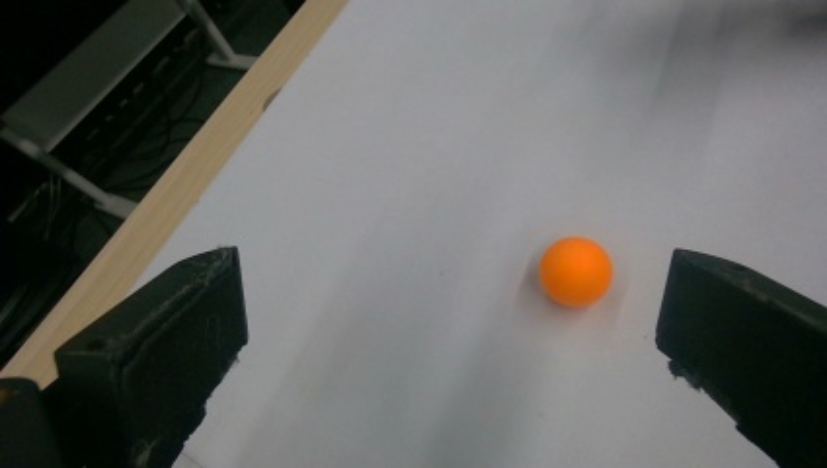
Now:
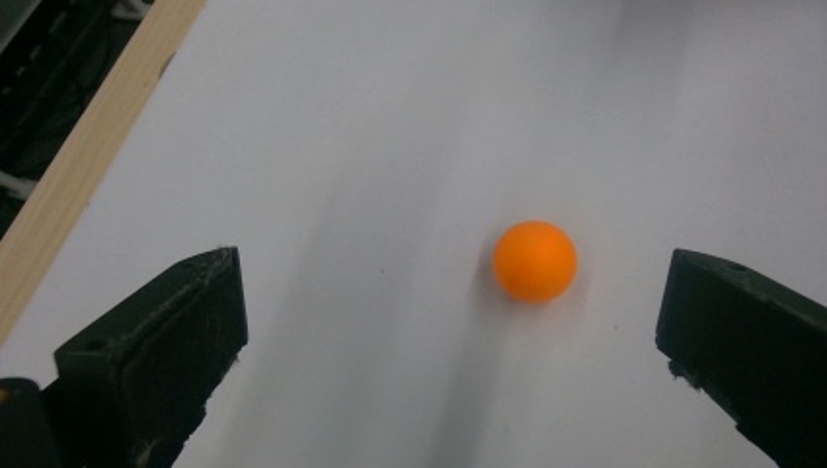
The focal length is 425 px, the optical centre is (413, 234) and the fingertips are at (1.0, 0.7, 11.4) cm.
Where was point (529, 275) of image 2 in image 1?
[568, 285]
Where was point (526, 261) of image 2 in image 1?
[566, 272]
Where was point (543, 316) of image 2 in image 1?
[579, 322]
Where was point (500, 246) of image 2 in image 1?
[545, 259]
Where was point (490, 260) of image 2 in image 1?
[536, 271]
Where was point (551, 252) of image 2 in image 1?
[588, 264]
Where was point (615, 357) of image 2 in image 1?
[641, 362]
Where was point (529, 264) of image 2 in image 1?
[568, 275]
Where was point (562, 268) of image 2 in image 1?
[599, 278]
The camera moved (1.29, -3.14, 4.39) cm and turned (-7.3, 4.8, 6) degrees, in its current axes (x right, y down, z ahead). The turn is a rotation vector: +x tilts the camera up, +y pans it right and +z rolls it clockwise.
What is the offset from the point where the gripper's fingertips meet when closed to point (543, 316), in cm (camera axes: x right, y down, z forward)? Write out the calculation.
Match in image 1: (579, 322)
Lens distortion: small
With the camera's turn undone = (579, 322) rotated by (7.3, -4.8, -6) degrees = (542, 250)
Disparity in y = 250 - 316 = -66 px
Pixels from centre = 250 - 234 = 16 px
Depth = (focal length · move down - pixels from centre · move ahead) / disparity = (425 · (-3.14) - 16 · 4.39) / (-66) = (-1334.5 - 70.24) / (-66) = -1404.74 / (-66) = 21.3 cm
Right of the camera = (x - centre x) · depth / focal length = (543 - 413) · 21.3 / 425 = 6.5 cm
Down from the camera = (y - centre y) · depth / focal length = (316 - 234) · 21.3 / 425 = 4.1 cm
Offset = (right, down, depth) - fingertips = (6.5, 4.1, 21.3) - (1.0, 0.7, 11.4) = (5.5, 3.4, 9.9) cm
Between the fingers? no
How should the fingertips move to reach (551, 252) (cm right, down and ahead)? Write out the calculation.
Match in image 1: (588, 264)
Lens distortion: small
With the camera's turn undone = (588, 264) rotated by (7.3, -4.8, -6) degrees = (547, 194)
Disparity in y = 194 - 252 = -58 px
Pixels from centre = 194 - 234 = -40 px
Depth = (focal length · move down - pixels from centre · move ahead) / disparity = (425 · (-3.14) - (-40) · 4.39) / (-58) = (-1334.5 - (-175.6)) / (-58) = -1158.9 / (-58) = 20.0 cm
Right of the camera = (x - centre x) · depth / focal length = (551 - 413) · 20.0 / 425 = 6.5 cm
Down from the camera = (y - centre y) · depth / focal length = (252 - 234) · 20.0 / 425 = 0.8 cm
Offset = (right, down, depth) - fingertips = (6.5, 0.8, 20.0) - (1.0, 0.7, 11.4) = (5.5, 0.1, 8.6) cm
Between the fingers? no
